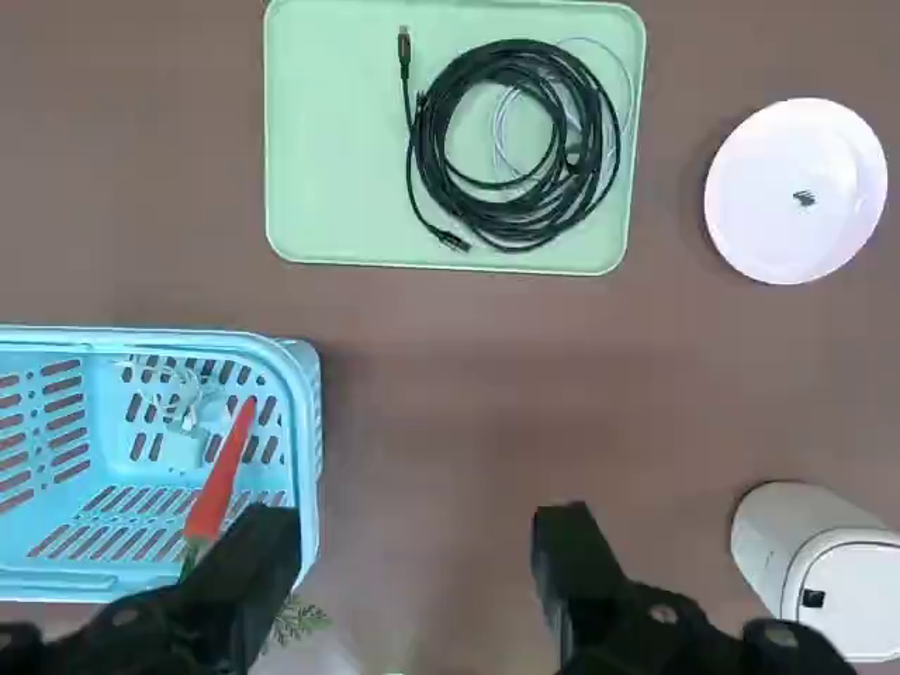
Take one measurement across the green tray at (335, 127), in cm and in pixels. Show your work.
True size ≈ 37.9 cm
Edges: (266, 132), (635, 138)
Size in pixels = sqrt((635 - 266)^2 + (138 - 132)^2) = 369 px
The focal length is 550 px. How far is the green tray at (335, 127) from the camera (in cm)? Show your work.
Depth = focal length * true size / size in pixels = 550 * 37.9 / 369 = 56.5 cm
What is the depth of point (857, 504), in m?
0.624
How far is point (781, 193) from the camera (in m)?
0.558
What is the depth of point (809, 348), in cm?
59.2
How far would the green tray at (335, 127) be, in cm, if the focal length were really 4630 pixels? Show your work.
Depth = focal length * true size / size in pixels = 4630 * 37.9 / 369 = 475.5 cm
